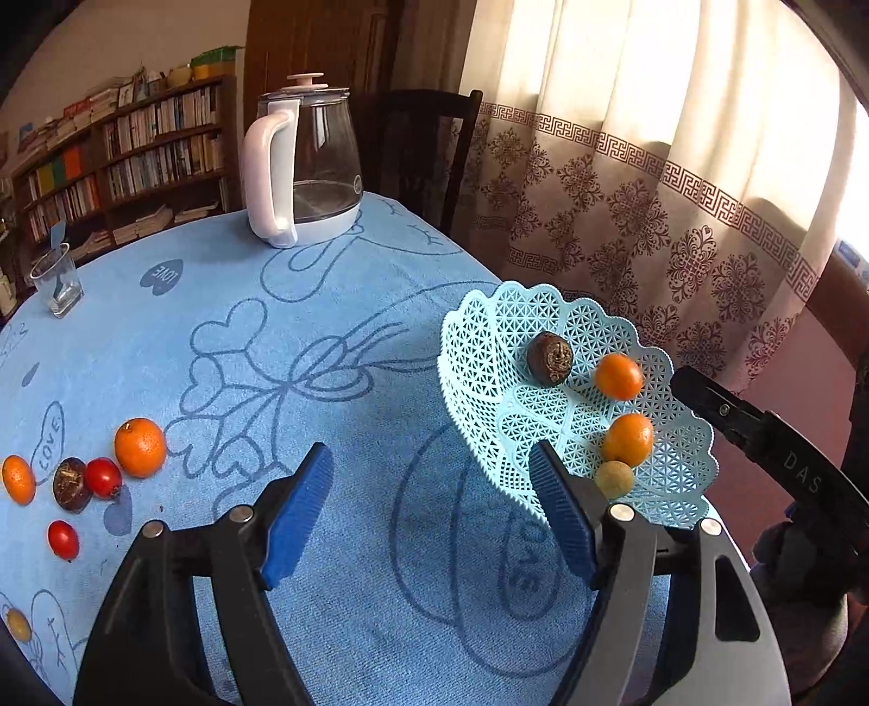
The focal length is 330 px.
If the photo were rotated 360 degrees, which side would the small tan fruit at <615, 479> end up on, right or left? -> right
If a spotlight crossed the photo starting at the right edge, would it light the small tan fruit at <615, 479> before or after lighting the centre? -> before
